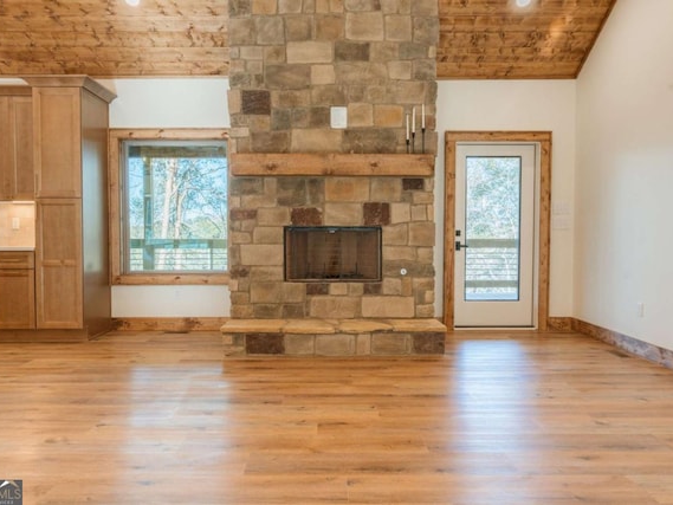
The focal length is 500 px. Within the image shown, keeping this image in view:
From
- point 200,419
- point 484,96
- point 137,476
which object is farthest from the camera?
point 484,96

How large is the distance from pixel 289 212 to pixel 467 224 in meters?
2.17

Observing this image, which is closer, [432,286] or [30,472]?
[30,472]

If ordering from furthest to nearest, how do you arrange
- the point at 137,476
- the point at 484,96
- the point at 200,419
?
the point at 484,96
the point at 200,419
the point at 137,476

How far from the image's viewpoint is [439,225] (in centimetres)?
558

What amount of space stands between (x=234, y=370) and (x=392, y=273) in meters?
1.70

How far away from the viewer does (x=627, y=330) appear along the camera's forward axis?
463 cm

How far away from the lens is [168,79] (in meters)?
5.47

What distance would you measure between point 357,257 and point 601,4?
135 inches

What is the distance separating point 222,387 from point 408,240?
2.18 meters

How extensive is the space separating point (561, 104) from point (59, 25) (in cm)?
534

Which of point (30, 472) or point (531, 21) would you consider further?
point (531, 21)

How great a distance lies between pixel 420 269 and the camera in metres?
4.69

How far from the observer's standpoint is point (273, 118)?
4589 mm

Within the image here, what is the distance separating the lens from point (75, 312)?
4.89m

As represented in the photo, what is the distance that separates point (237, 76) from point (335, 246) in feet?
6.03

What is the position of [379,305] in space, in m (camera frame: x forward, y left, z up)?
(4.68, -0.40, -0.50)

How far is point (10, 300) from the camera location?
4.87 meters

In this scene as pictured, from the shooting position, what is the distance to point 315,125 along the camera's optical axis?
4594 millimetres

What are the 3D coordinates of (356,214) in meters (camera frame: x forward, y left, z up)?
(4.65, -0.19, 0.35)

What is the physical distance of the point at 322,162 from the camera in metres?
4.43

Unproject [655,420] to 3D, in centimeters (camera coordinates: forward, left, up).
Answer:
(292, -185, -97)

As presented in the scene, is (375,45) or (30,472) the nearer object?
(30,472)
